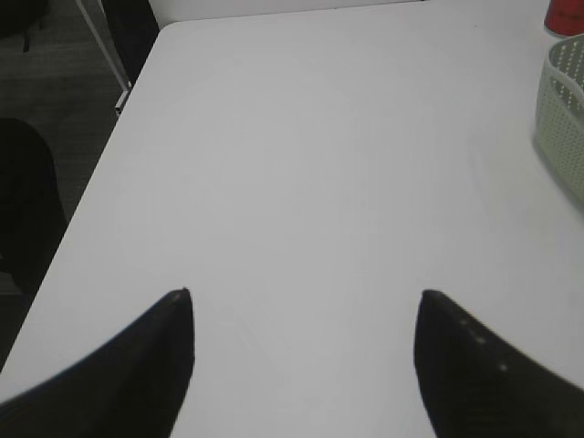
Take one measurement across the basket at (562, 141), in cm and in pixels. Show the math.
True span ≈ 12.2 cm
Opposite edges: (559, 42), (559, 177)
Apparent span = 177 - 42 = 135 px
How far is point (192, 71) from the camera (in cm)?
56.3
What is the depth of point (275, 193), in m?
0.427
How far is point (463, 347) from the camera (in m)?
0.088
